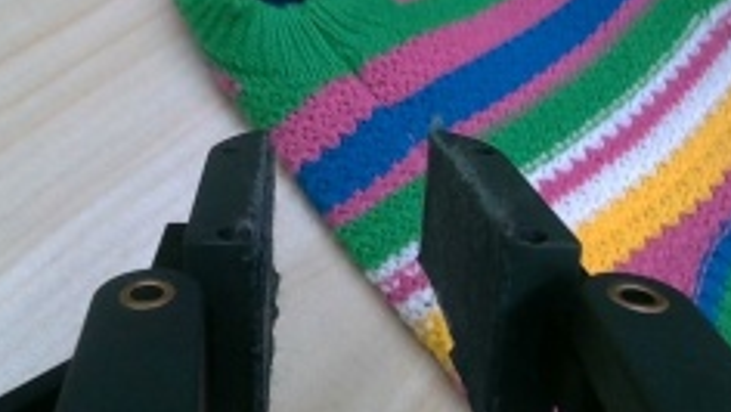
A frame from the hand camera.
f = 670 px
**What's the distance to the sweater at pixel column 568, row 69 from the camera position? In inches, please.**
7.8 in

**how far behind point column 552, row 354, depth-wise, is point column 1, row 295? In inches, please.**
2.9 in

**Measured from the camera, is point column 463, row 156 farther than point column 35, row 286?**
No

